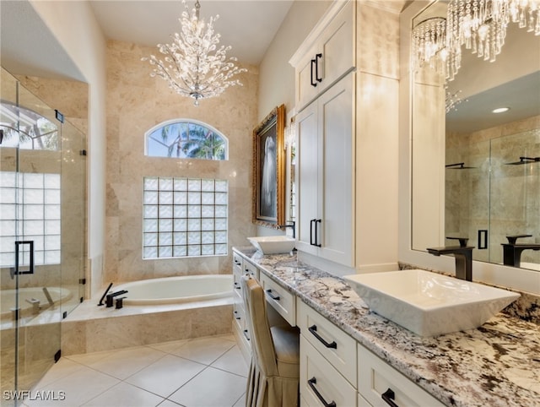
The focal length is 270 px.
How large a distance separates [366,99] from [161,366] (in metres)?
2.61

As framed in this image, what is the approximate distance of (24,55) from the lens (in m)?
2.37

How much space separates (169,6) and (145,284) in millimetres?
3337

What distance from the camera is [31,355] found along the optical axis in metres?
2.20

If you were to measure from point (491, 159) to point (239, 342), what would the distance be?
249 cm

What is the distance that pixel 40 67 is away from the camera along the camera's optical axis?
259cm

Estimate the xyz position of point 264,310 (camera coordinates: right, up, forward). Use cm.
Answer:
(-3, -58, 147)

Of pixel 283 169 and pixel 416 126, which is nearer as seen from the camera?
pixel 416 126

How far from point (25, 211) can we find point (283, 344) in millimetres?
2401

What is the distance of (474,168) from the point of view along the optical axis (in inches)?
49.0

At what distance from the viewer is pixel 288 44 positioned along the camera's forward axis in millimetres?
3107

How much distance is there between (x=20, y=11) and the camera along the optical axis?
1839 mm

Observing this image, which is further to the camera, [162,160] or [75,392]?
[162,160]

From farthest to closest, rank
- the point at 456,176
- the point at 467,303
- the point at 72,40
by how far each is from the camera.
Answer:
1. the point at 72,40
2. the point at 456,176
3. the point at 467,303

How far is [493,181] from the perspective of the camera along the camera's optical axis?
3.84 ft

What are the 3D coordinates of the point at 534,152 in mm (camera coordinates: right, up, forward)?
(1010, 195, 1037)

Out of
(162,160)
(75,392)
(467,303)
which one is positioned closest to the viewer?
(467,303)

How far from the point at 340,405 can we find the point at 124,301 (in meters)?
2.56

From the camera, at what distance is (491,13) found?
46.0 inches

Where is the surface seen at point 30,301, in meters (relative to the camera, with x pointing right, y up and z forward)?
(-2.07, -0.85, 2.35)

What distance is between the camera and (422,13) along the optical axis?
147cm

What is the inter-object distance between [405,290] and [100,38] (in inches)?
167

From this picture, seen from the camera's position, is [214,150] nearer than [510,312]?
No
